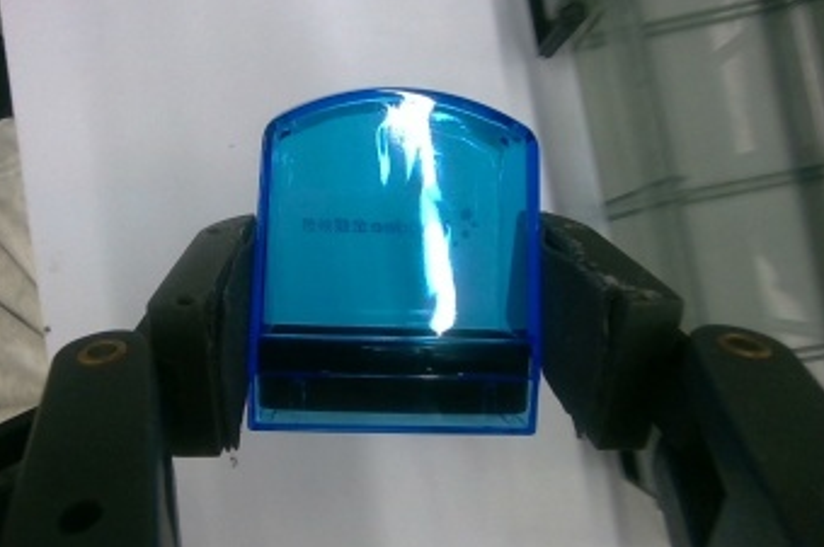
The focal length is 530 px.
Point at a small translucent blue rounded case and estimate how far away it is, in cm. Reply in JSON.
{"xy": [396, 349], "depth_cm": 8.7}
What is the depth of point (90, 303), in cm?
16.1
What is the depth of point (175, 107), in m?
0.16
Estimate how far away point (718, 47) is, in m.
0.14
